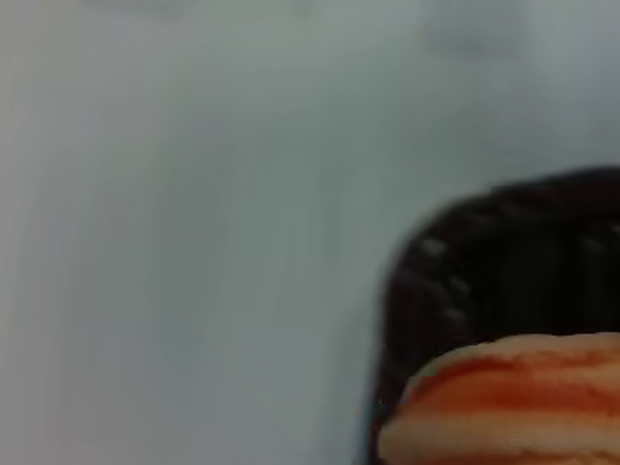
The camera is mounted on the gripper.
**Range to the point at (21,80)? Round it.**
49cm

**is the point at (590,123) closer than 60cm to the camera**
yep

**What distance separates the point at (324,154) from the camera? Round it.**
43cm

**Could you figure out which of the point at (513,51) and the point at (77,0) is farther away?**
the point at (77,0)

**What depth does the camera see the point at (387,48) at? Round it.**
45cm

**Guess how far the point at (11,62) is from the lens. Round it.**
49cm

